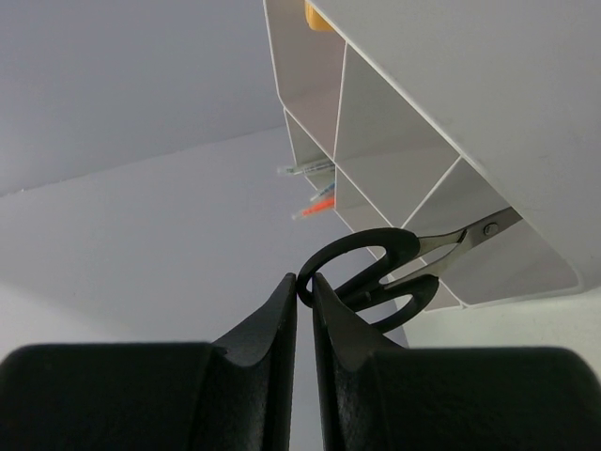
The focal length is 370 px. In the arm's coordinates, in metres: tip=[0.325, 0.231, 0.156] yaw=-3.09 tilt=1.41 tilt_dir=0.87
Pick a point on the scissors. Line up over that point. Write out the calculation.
Scissors: at (380, 268)
Spot straight below the gripper: (426, 246)
Offset right in the picture ≈ 0.002 m
Offset up in the picture ≈ 0.010 m (as if seen from straight overhead; perspective puts the point's pixel below the landing spot)
Picture right, in the arm's axes = (cos(yaw), sin(yaw)) = (cos(-3.09), sin(-3.09)) = (-0.999, -0.052)
Picture up, in the arm's axes = (-sin(yaw), cos(yaw)) = (0.052, -0.999)
Move = offset right × picture right + offset up × picture up = 0.002 × (-0.999, -0.052) + 0.010 × (0.052, -0.999) = (-0.001, -0.010) m
Goal = tip + move = (0.325, 0.231) + (-0.001, -0.010) = (0.324, 0.221) m
Distance to move = √((-0.001)² + (-0.010)²) = 0.010 m
Lined up before moving (within 0.02 m)? 0.010 < 0.02, so yes
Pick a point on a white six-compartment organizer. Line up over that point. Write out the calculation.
White six-compartment organizer: at (526, 85)
Spot straight below the gripper: (426, 246)
Offset right in the picture ≈ -0.049 m (as if seen from straight overhead; perspective puts the point's pixel right of the landing spot)
Offset up in the picture ≈ 0.027 m
Picture right, in the arm's axes = (cos(yaw), sin(yaw)) = (cos(-3.09), sin(-3.09)) = (-0.999, -0.052)
Picture up, in the arm's axes = (-sin(yaw), cos(yaw)) = (0.052, -0.999)
Move = offset right × picture right + offset up × picture up = -0.049 × (-0.999, -0.052) + 0.027 × (0.052, -0.999) = (0.050, -0.024) m
Goal = tip + move = (0.325, 0.231) + (0.050, -0.024) = (0.375, 0.207) m
Distance to move = √(0.050² + (-0.024)²) = 0.055 m
Lined up before moving (within 0.02 m)? 0.055 ≥ 0.02, so no
